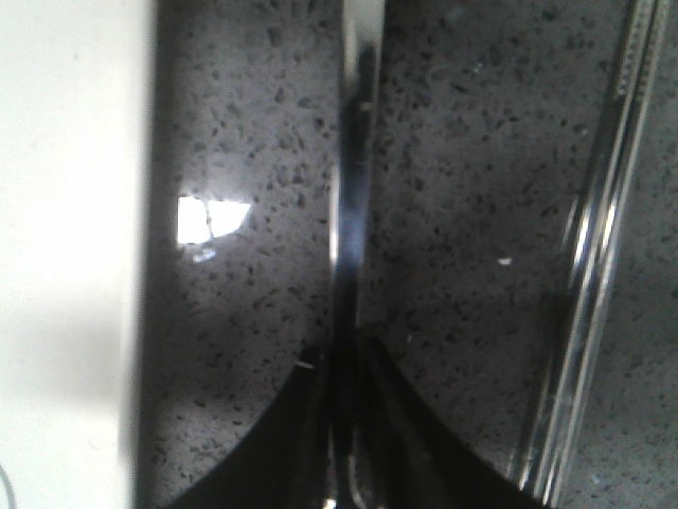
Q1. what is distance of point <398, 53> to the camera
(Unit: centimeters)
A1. 10.9

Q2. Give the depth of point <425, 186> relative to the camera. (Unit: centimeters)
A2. 11.6

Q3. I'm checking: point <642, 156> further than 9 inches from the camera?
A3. No

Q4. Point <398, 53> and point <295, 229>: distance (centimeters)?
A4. 4.3

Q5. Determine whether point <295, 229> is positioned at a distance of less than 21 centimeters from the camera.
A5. Yes

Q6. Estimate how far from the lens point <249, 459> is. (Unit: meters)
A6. 0.072

